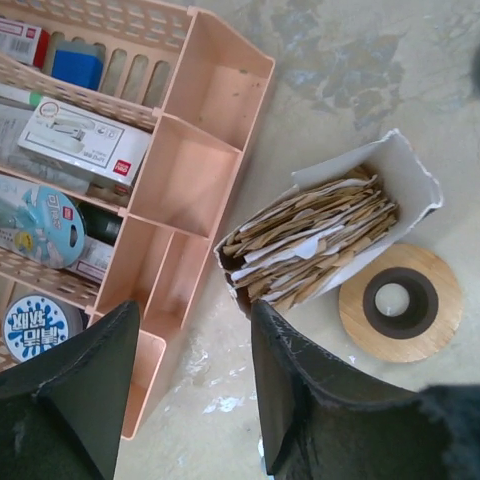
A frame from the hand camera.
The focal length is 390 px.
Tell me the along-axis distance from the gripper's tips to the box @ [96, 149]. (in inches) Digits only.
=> 8.2
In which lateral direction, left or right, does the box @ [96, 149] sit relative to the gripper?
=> left
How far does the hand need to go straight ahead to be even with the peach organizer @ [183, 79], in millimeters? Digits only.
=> 222
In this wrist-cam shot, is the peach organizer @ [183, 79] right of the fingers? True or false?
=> false
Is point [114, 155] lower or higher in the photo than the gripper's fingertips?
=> higher
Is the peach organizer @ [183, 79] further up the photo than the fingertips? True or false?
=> true
